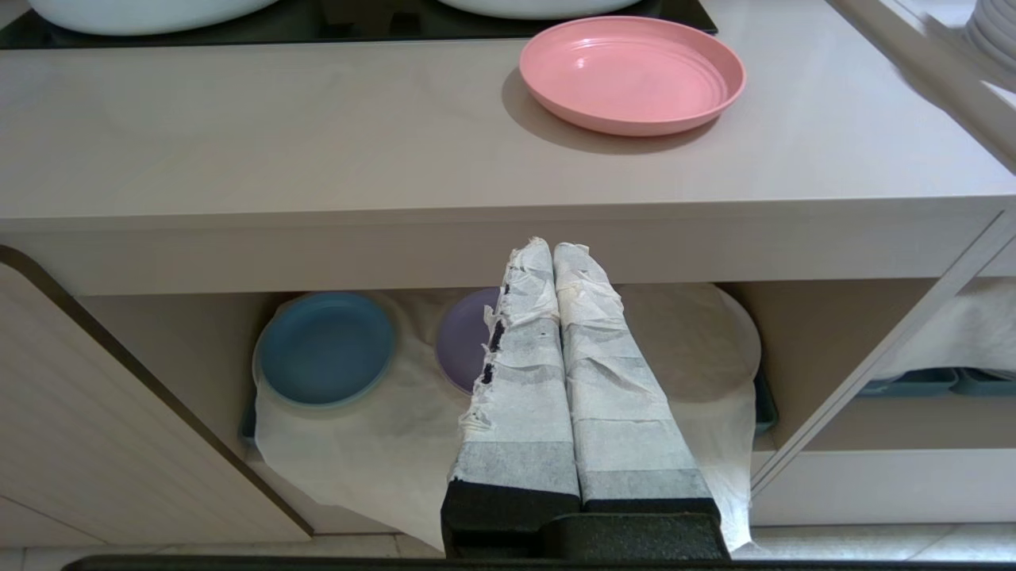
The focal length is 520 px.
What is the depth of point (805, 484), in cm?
83.3
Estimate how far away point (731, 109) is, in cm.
45.0
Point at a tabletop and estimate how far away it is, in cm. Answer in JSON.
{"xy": [318, 135], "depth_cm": 43.0}
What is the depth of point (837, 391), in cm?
61.5
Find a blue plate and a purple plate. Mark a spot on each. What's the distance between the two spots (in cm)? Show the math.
Blue plate: pixel (325, 348), depth ≈ 76.6 cm
Purple plate: pixel (469, 337), depth ≈ 77.6 cm
Difference across the image ≈ 21.4 cm
Depth difference = 77.6 - 76.6 = 1.0 cm
Distance = √(difference across the image² + depth difference²) = √(21.4² + 1.0²) = 21.4 cm
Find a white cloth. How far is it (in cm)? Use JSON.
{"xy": [382, 445], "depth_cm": 70.7}
